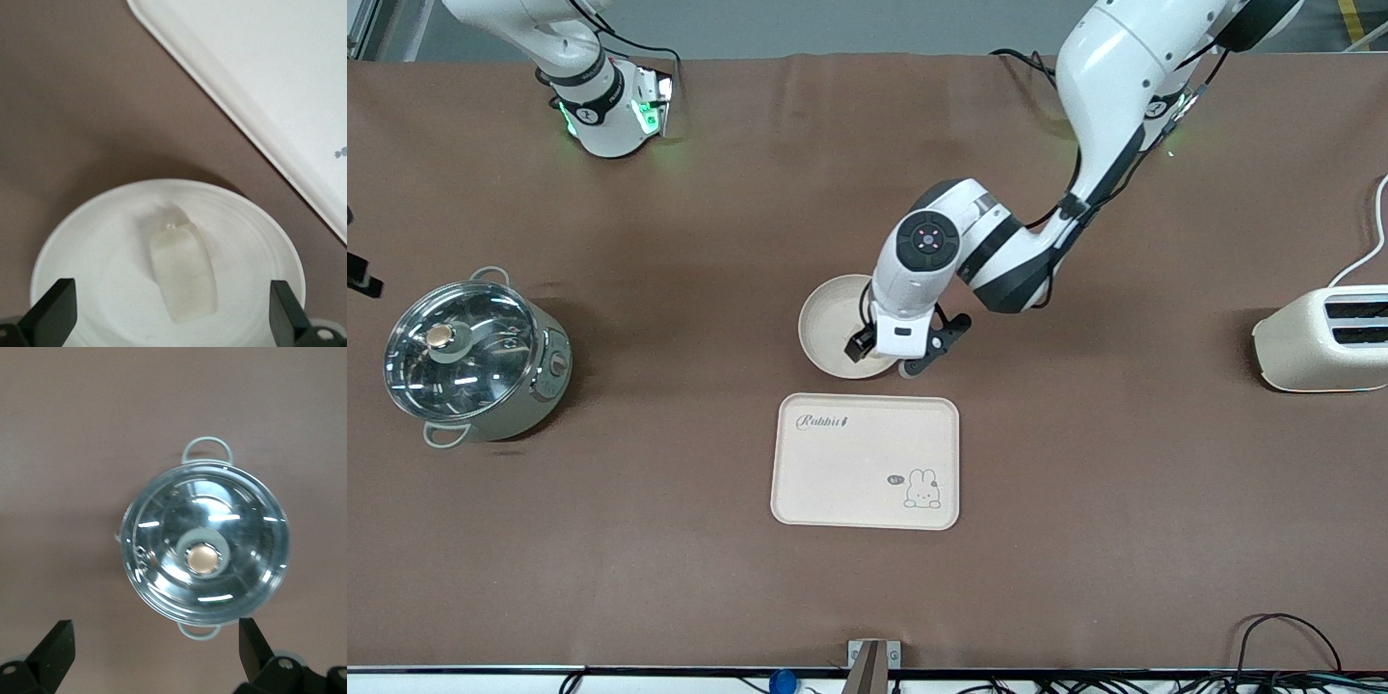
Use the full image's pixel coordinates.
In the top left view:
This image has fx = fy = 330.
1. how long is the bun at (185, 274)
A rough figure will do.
about 7 cm
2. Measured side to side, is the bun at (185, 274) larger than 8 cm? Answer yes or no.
no
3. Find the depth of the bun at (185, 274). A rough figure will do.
about 22 cm
